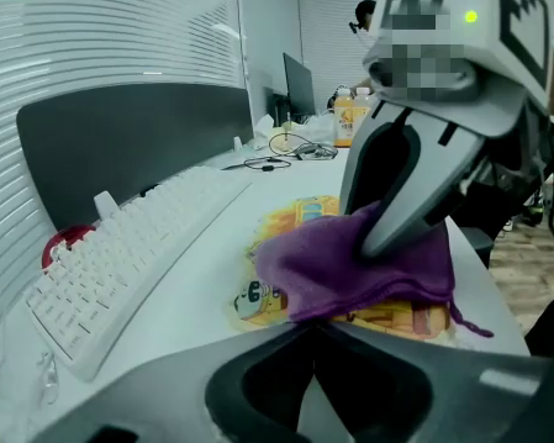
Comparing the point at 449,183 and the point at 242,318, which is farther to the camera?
the point at 242,318

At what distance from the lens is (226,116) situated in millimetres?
650

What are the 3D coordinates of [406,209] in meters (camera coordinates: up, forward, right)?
(0.008, 0.085, 0.068)

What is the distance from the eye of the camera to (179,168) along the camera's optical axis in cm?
49.9

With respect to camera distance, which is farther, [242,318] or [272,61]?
[272,61]

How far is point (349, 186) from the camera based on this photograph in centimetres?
13.5

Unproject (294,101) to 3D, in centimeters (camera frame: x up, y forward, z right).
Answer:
(69.1, 98.1, 7.8)

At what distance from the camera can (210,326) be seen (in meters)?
0.119

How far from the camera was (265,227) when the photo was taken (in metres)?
0.218

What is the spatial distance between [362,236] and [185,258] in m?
0.172

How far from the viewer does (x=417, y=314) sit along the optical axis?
0.311 feet

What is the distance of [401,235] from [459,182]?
1.70 inches

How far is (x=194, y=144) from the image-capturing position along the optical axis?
53.6 cm

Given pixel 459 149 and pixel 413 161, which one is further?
pixel 413 161

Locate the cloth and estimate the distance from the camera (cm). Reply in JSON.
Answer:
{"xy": [343, 270], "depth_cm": 11.0}

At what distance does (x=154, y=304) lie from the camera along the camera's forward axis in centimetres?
14.1

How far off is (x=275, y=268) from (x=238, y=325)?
4.9cm

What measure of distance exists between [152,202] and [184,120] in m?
0.358
